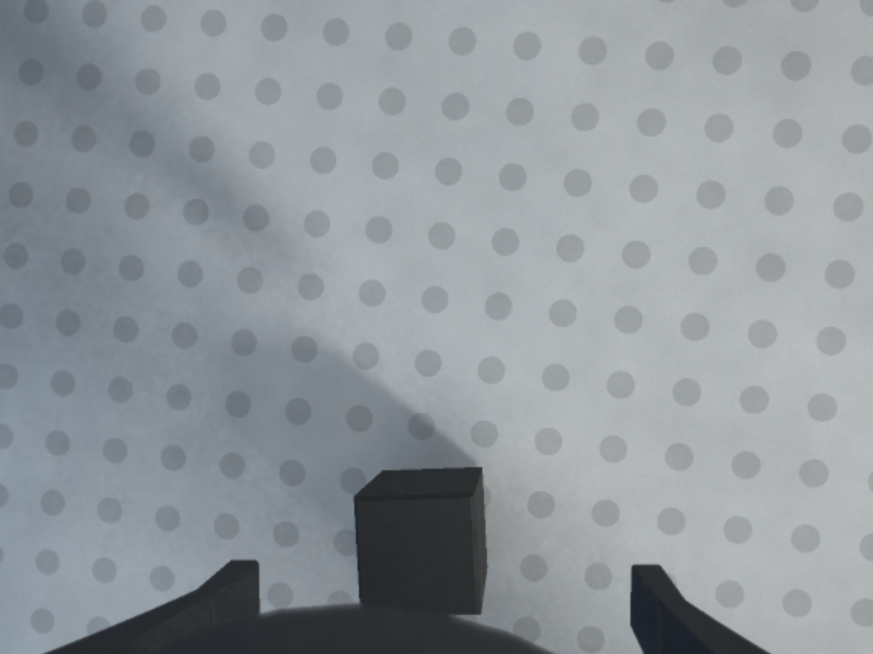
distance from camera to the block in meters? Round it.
0.16 m
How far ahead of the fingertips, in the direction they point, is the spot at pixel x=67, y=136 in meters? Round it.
0.08 m
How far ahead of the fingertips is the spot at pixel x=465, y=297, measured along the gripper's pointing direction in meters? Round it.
0.07 m
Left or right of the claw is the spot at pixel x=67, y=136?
Left
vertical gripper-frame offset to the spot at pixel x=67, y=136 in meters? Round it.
Up by 0.14 m
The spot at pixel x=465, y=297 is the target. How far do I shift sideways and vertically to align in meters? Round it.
Right by 0.00 m and up by 0.07 m
